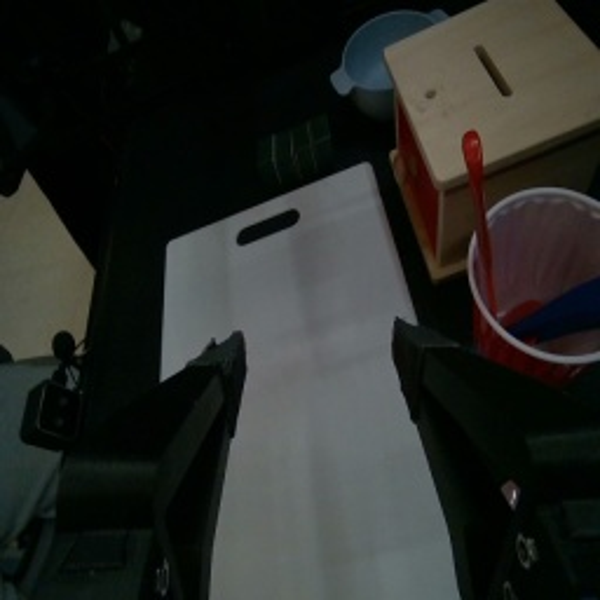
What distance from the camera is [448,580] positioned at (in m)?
0.252

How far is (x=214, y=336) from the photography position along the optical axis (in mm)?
388

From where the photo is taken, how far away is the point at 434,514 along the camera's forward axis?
27.2cm

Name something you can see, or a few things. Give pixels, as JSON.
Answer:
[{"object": "grey bowl", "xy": [387, 43]}, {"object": "sheet", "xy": [305, 305]}]
